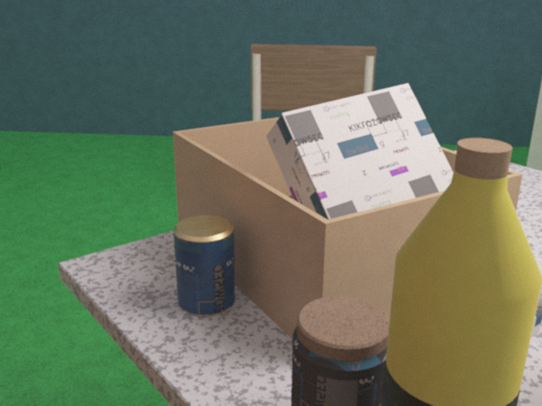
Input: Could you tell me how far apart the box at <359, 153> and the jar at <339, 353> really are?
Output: About 12.4 in
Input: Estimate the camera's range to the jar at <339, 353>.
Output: About 18.0 in
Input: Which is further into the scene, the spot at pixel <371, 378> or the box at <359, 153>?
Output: The box at <359, 153>
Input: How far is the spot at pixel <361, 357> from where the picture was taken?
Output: About 18.1 in
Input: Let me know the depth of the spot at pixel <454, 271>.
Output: About 13.0 in
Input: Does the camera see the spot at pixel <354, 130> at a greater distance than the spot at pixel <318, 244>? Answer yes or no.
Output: Yes
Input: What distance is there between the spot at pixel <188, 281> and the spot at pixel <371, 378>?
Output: About 12.0 in
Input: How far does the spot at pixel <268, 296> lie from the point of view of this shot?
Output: About 28.3 in
